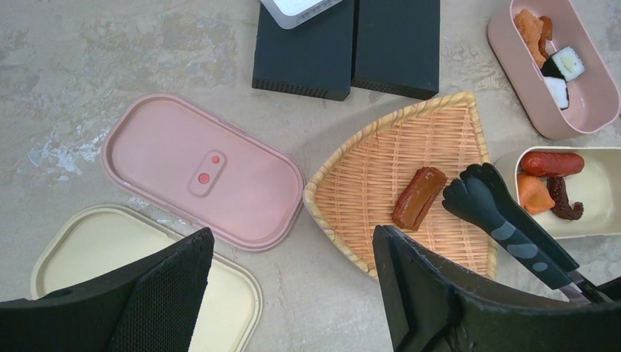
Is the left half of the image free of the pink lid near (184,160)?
No
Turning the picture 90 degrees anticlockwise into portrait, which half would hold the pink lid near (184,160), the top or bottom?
Bottom
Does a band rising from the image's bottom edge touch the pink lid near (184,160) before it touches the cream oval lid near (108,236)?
No
